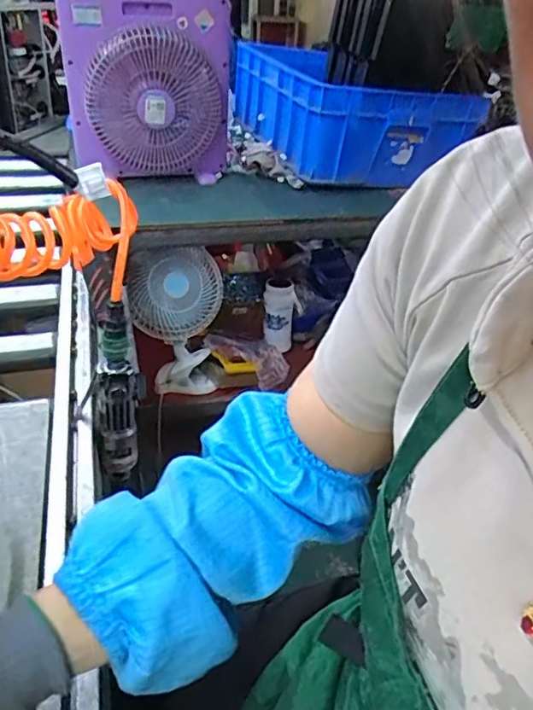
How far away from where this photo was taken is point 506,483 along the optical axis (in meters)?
0.23

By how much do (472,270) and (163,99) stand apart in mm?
987

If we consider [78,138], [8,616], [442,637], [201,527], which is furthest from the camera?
[78,138]

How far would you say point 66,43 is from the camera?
1.01 m

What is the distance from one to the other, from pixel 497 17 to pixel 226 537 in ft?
3.83

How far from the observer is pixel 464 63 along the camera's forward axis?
113.1 centimetres

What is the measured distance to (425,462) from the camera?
257 mm

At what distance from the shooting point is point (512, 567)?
0.22 meters

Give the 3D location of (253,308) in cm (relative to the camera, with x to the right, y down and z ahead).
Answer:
(-3.6, -12.5, 152.7)

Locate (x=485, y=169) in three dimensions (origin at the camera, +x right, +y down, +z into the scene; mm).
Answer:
(100, -85, 259)

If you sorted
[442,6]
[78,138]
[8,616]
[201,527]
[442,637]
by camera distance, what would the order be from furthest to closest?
[78,138] → [442,6] → [201,527] → [8,616] → [442,637]

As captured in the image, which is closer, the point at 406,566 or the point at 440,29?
the point at 406,566

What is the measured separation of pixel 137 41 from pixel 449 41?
1.941ft

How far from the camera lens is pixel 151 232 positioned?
1.01 meters

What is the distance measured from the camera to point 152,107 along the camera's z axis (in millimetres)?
1080

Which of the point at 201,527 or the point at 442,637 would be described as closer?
the point at 442,637

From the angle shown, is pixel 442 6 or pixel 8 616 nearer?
pixel 8 616

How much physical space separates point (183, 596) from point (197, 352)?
0.95m

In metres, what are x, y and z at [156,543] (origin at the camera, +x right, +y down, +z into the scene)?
(-0.061, 0.105, 0.318)

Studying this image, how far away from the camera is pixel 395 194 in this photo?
1.25m

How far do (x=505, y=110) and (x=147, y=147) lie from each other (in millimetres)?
745

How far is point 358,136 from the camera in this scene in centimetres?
114.3

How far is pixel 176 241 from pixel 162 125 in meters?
0.25
